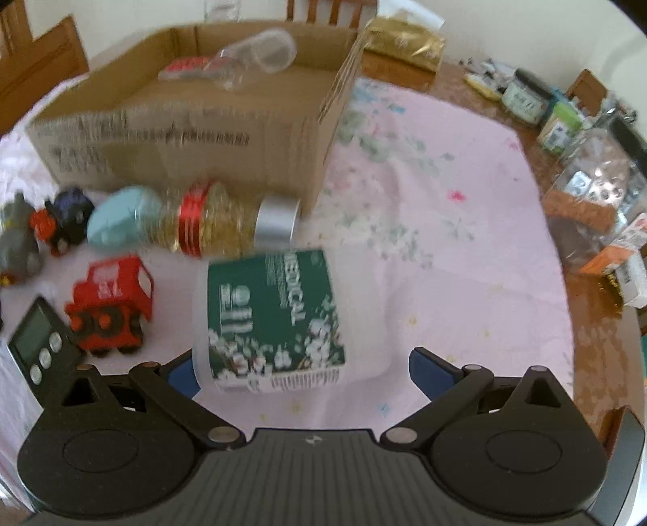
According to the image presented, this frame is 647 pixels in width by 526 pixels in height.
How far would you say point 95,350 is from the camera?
0.447 ft

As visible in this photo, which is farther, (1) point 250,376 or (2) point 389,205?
(2) point 389,205

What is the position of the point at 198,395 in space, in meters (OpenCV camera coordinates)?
(-0.059, 0.061, 0.141)

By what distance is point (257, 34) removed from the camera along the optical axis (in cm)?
27.0

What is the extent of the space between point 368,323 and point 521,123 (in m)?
0.426

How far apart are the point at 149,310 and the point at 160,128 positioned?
4.10 inches

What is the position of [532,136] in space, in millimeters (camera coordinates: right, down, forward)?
(329, -212, 324)

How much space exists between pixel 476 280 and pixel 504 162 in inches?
7.08

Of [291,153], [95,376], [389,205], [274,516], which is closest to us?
[274,516]

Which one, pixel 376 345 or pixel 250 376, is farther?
pixel 376 345

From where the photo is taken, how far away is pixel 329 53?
28.2 cm

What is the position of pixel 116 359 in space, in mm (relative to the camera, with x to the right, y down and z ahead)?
(-113, 48, 143)

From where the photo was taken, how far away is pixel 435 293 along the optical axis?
0.592ft

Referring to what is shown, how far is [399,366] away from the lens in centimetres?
15.7

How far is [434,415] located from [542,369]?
46 mm

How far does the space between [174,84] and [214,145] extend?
0.218 meters

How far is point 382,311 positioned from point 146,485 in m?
0.153

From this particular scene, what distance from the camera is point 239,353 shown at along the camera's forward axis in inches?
4.46

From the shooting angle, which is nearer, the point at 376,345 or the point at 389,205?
the point at 376,345

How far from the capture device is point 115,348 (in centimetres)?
14.5

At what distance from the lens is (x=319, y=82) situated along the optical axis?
11.09 inches

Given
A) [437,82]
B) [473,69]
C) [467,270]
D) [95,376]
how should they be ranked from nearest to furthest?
1. [95,376]
2. [467,270]
3. [437,82]
4. [473,69]

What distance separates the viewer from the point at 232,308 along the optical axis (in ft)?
0.399
